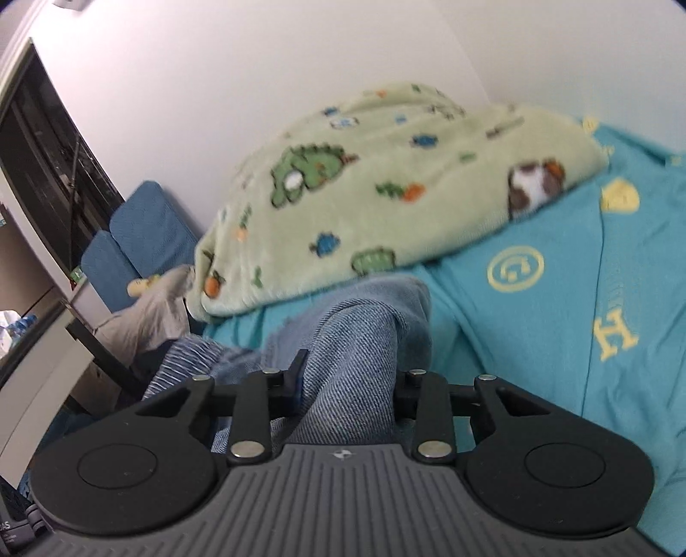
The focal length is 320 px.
**Question:** Is the point at (x=350, y=73) out past 15 in from the camera? Reply YES or NO.
**Answer:** YES

**Question:** From the point at (x=350, y=73), how far is the point at (x=570, y=205)?
**Answer:** roughly 35.3 in

**Question:** If you measured from the camera, would the point at (x=133, y=250) or the point at (x=570, y=205) be closer?
**Answer:** the point at (x=570, y=205)

**Question:** Which is the closer of the two, the point at (x=524, y=47) or the point at (x=108, y=231)?
**Answer:** the point at (x=524, y=47)

